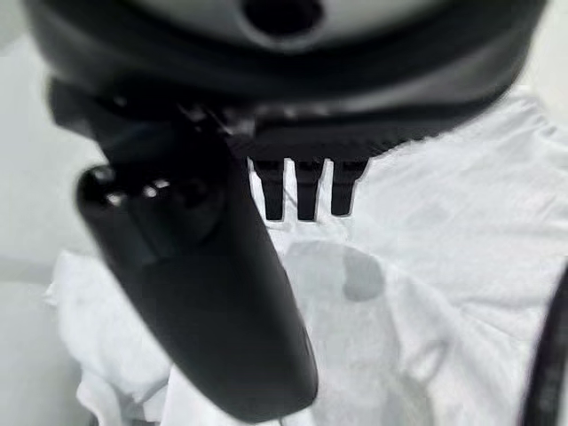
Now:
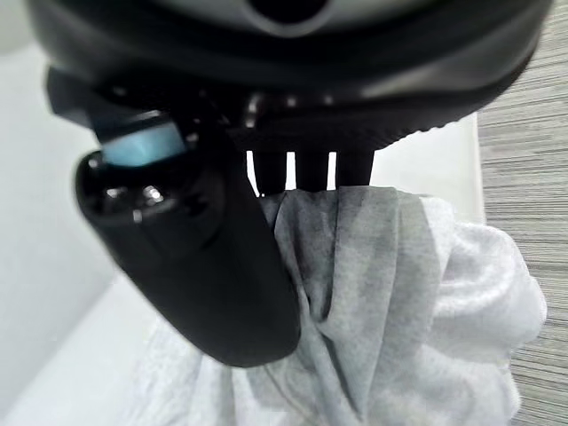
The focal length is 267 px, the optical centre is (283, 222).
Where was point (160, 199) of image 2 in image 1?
moved
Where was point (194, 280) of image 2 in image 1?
on the gripper
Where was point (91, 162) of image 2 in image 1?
on the gripper
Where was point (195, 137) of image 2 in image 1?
moved
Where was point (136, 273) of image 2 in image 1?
on the gripper
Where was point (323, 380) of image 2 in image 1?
out of view
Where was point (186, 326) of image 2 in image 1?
on the gripper
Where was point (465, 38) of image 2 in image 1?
on the gripper
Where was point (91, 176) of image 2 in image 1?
on the gripper
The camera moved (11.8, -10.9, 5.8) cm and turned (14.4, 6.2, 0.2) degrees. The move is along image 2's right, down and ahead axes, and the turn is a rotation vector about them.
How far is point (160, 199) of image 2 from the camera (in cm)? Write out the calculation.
Same point in image 1: it moved, so can't triangulate
Depth by eye ≈ 5.4 cm
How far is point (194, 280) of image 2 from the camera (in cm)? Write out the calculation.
Same point in image 1: it moves with the camera, so can't triangulate
Depth by eye ≈ 6.1 cm
